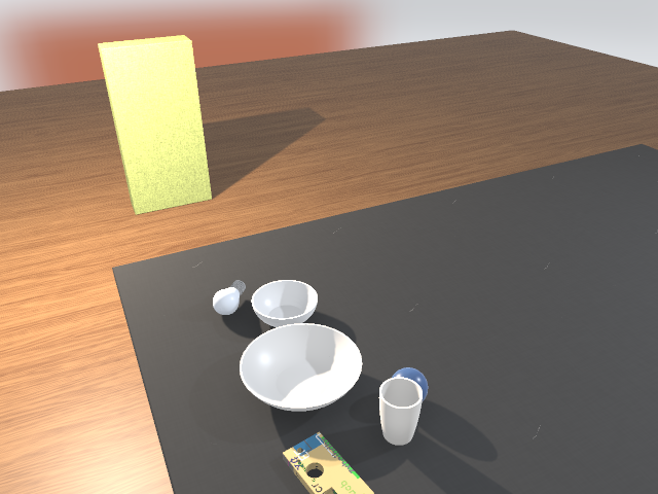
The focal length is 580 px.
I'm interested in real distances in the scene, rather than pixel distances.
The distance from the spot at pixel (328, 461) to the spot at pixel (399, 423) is 106 millimeters.
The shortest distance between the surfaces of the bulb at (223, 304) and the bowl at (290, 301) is 31 millimeters.
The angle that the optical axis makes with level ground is 31 deg.
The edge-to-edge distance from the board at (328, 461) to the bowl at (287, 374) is 31 millimeters.
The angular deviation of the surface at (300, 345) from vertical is 47 deg.
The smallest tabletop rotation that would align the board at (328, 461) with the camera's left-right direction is 54 deg.
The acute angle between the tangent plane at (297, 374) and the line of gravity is 90 deg.
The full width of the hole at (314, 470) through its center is 24 millimeters.
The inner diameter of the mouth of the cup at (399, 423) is 52 millimeters.
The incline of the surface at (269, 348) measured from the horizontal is 49 deg.
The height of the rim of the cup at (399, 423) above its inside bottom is 73 millimeters.
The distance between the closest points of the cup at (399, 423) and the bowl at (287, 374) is 50 millimeters.
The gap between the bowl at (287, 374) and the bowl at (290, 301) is 20 millimeters.
